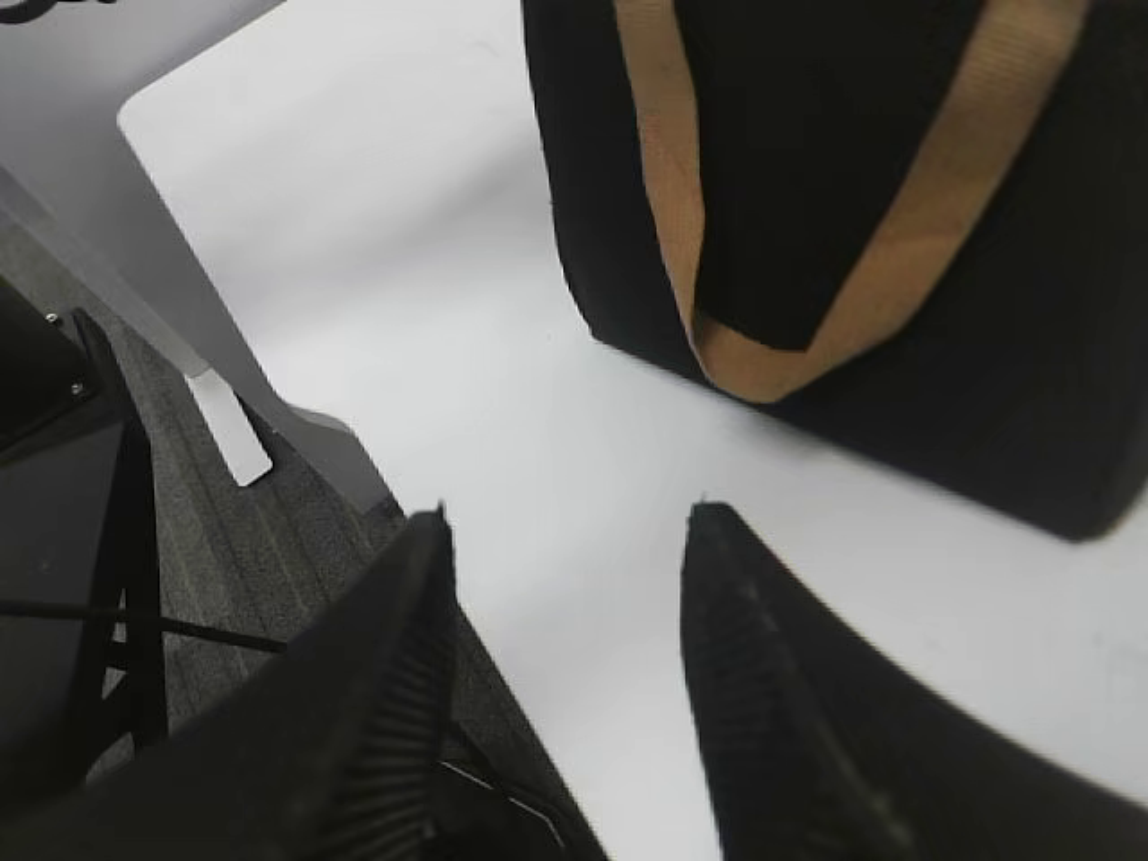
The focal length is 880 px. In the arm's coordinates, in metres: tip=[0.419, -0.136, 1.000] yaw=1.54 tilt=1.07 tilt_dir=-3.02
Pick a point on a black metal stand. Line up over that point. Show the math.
Black metal stand: pixel (72, 521)
Going straight down, the gripper lands at: (739, 850)
Error right in the image ≈ -0.304 m
Error up in the image ≈ 0.160 m
Image right, in the arm's axes = (cos(yaw), sin(yaw)) = (cos(1.54), sin(1.54)) = (0.031, 1.000)
Image up, in the arm's axes = (-sin(yaw), cos(yaw)) = (-1.000, 0.031)
Move = error right · image right + error up · image up = -0.304 · (0.031, 1.000) + 0.160 · (-1.000, 0.031) = (-0.169, -0.299) m
New position = tip + move = (0.419, -0.136) + (-0.169, -0.299) = (0.250, -0.435) m
Length of the move = √((-0.169)² + (-0.299)²) = 0.343 m
Lined up to begin with (within 0.02 m)? 0.343 ≥ 0.02, so no
